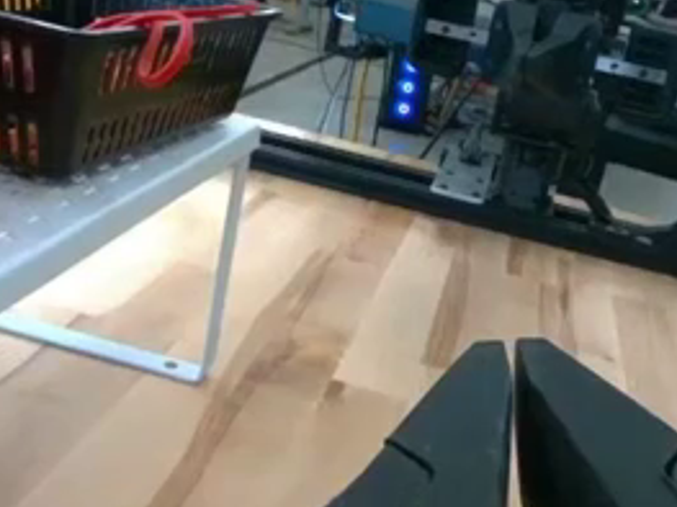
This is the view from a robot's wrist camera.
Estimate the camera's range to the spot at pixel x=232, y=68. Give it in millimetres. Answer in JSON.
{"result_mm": 371}
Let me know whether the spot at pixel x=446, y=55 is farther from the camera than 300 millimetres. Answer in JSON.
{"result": true}
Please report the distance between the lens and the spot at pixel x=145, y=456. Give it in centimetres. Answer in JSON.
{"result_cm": 38.7}
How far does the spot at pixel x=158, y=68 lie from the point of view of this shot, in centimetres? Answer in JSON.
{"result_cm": 30.8}
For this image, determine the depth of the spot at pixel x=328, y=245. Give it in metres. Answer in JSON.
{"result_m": 0.651}
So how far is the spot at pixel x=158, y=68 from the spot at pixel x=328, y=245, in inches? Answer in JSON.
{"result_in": 13.9}
